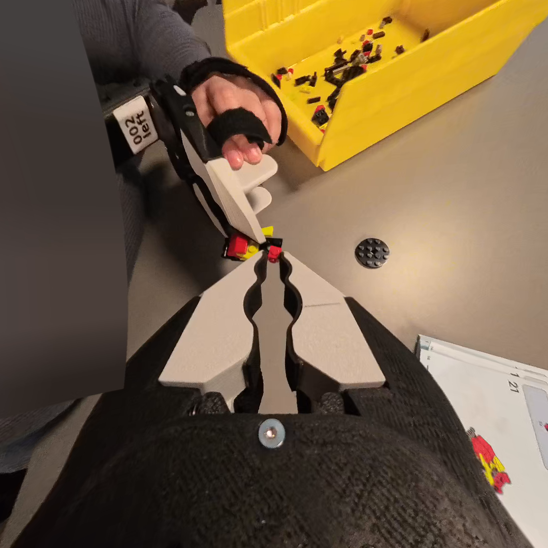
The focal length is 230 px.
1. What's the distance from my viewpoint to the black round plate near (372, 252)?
about 23.4 centimeters
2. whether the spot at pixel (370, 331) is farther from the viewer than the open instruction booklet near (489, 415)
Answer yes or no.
no
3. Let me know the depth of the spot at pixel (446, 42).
about 19.0 centimeters
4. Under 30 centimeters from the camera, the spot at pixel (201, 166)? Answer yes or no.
yes
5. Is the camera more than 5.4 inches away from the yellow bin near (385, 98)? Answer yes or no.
yes
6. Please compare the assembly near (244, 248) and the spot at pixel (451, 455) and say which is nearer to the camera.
the spot at pixel (451, 455)
